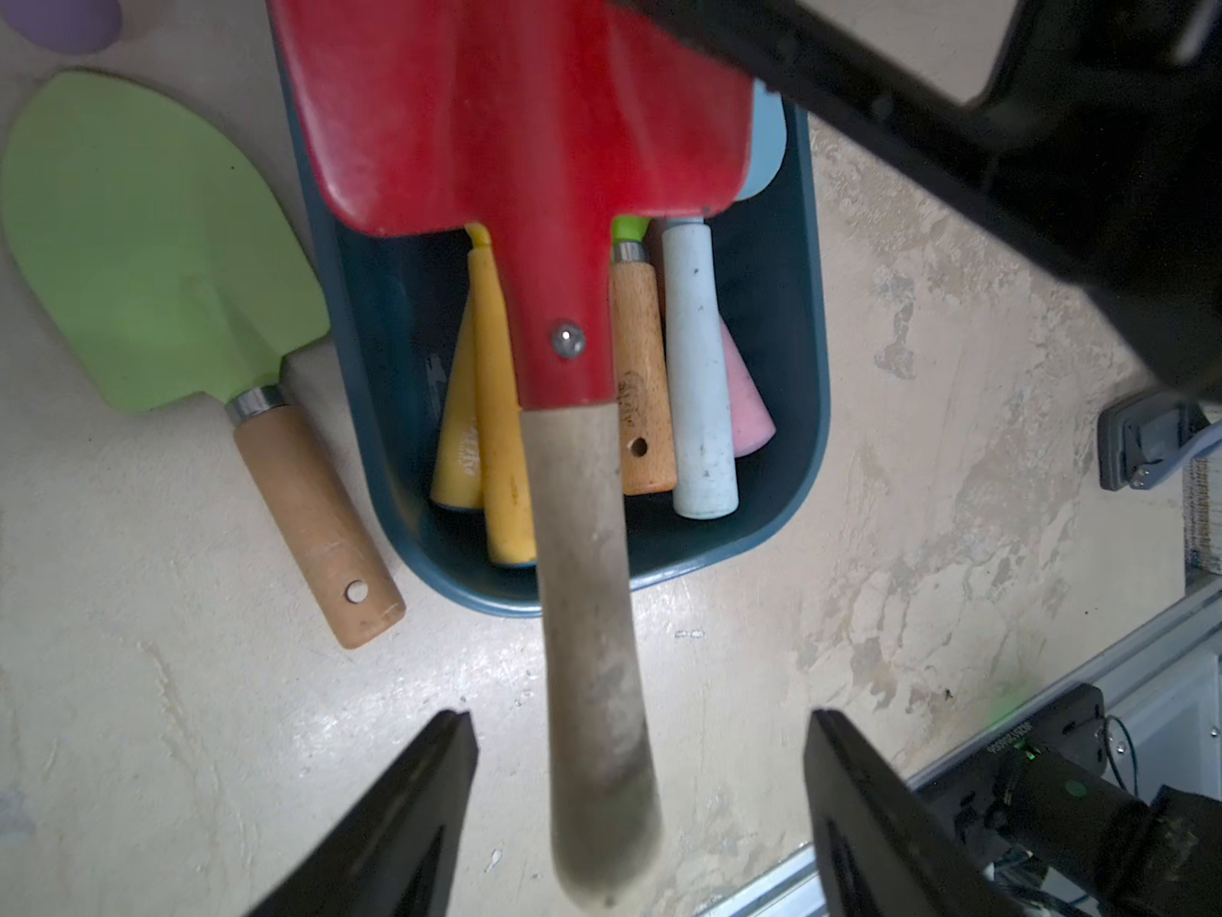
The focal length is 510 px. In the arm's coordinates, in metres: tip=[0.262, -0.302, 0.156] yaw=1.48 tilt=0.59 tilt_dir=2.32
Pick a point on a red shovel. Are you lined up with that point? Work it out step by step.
Red shovel: at (519, 121)
Going straight down, the gripper lands at: (643, 735)
Error right in the image: about -0.024 m
Error up in the image: about 0.095 m
Image right, in the arm's axes = (cos(yaw), sin(yaw)) = (cos(1.48), sin(1.48)) = (0.091, 0.996)
Image up, in the arm's axes = (-sin(yaw), cos(yaw)) = (-0.996, 0.091)
Move = error right * image right + error up * image up = -0.024 * (0.091, 0.996) + 0.095 * (-0.996, 0.091) = (-0.097, -0.015) m
Target = tip + move = (0.262, -0.302) + (-0.097, -0.015) = (0.165, -0.317) m
Distance to move = sqrt((-0.097)^2 + (-0.015)^2) = 0.098 m
Lined up (within 0.02 m)? 0.098 >= 0.02, so no
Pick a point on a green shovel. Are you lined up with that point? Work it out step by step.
Green shovel: at (154, 247)
Going straight down, the gripper lands at: (643, 735)
Error right in the image: about -0.115 m
Error up in the image: about 0.108 m
Image right, in the arm's axes = (cos(yaw), sin(yaw)) = (cos(1.48), sin(1.48)) = (0.091, 0.996)
Image up, in the arm's axes = (-sin(yaw), cos(yaw)) = (-0.996, 0.091)
Move = error right * image right + error up * image up = -0.115 * (0.091, 0.996) + 0.108 * (-0.996, 0.091) = (-0.118, -0.105) m
Target = tip + move = (0.262, -0.302) + (-0.118, -0.105) = (0.144, -0.407) m
Distance to move = sqrt((-0.118)^2 + (-0.105)^2) = 0.158 m
Lined up (within 0.02 m)? 0.158 >= 0.02, so no
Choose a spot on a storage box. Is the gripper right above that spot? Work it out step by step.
Storage box: at (806, 398)
Going straight down, the gripper lands at: (643, 735)
Error right in the image: about 0.103 m
Error up in the image: about 0.064 m
Image right, in the arm's axes = (cos(yaw), sin(yaw)) = (cos(1.48), sin(1.48)) = (0.091, 0.996)
Image up, in the arm's axes = (-sin(yaw), cos(yaw)) = (-0.996, 0.091)
Move = error right * image right + error up * image up = 0.103 * (0.091, 0.996) + 0.064 * (-0.996, 0.091) = (-0.054, 0.108) m
Target = tip + move = (0.262, -0.302) + (-0.054, 0.108) = (0.208, -0.194) m
Distance to move = sqrt((-0.054)^2 + 0.108^2) = 0.121 m
Lined up (within 0.02 m)? 0.121 >= 0.02, so no
